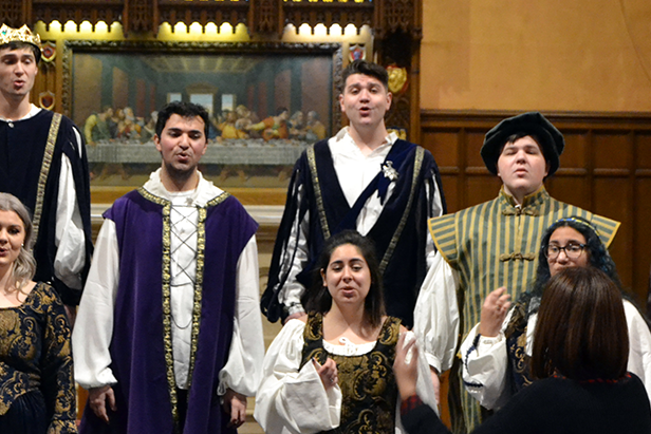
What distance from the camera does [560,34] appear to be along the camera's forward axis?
9.61 metres

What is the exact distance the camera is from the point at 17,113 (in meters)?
3.82

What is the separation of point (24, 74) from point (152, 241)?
25.7 inches

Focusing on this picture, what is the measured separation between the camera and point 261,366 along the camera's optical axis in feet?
11.6

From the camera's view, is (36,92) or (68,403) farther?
(36,92)

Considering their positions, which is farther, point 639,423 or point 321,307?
point 321,307

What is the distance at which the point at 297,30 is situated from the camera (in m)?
9.39

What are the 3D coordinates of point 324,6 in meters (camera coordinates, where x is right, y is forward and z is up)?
(0.00, 9.31, 1.49)

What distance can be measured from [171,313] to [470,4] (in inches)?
253

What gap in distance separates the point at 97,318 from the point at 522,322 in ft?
3.66

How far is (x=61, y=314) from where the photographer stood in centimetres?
318

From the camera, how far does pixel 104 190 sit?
9229 millimetres

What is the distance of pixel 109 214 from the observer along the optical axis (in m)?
3.63

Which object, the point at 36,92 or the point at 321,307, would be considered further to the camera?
the point at 36,92

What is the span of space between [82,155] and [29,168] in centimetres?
16

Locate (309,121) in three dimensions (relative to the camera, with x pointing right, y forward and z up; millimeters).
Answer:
(-119, 9442, 683)

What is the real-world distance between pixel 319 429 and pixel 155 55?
6580 mm

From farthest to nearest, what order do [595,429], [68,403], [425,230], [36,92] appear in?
[36,92] → [425,230] → [68,403] → [595,429]

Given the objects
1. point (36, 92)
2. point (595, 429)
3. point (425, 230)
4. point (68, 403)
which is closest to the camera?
point (595, 429)

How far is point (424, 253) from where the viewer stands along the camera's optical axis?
377 centimetres

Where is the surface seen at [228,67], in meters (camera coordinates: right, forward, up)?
(-0.70, 9.44, 1.08)

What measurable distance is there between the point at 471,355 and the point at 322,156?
0.92 m

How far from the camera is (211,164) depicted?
30.8 ft
